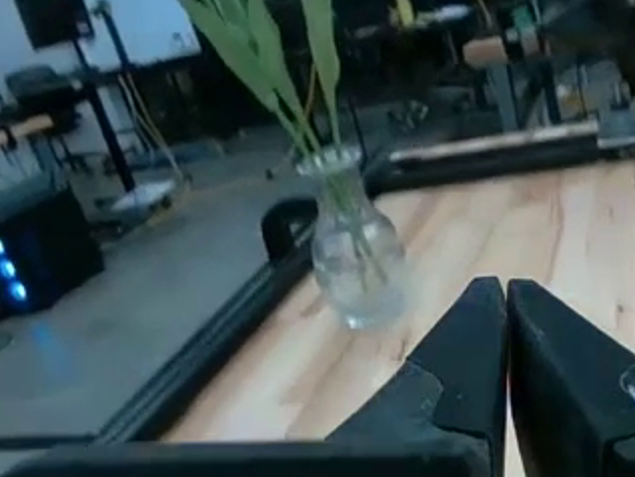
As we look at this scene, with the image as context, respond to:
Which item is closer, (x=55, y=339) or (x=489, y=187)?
(x=489, y=187)

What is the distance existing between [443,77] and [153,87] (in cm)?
240.1

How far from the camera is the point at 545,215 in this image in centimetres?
60.8

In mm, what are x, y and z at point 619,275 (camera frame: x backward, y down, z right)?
(-466, 29, 230)

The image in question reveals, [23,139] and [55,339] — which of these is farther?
[23,139]

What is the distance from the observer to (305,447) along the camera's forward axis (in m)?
0.038

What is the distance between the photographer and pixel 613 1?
50.0cm

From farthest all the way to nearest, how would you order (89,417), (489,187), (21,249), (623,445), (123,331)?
(21,249), (123,331), (89,417), (489,187), (623,445)

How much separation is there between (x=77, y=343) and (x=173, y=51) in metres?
3.117

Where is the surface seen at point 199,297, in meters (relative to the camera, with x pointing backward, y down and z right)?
(-3.039, 0.255, -0.501)

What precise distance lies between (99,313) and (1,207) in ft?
2.610

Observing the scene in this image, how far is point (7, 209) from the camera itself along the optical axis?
346.2 cm

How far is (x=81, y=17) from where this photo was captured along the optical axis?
13.030 feet

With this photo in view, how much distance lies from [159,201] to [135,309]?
130.0 cm

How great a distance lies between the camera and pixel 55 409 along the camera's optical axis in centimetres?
248.1

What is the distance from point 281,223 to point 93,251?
10.500 feet

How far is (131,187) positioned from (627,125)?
168.31 inches

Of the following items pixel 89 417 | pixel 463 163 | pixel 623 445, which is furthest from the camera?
pixel 89 417

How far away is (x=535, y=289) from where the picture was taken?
9.8 centimetres

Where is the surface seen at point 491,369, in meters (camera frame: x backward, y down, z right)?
(-0.072, 0.015, 0.020)

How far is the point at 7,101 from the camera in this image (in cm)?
392.0

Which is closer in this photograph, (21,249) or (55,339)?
(55,339)

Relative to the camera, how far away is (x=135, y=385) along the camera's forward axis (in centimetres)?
246.5
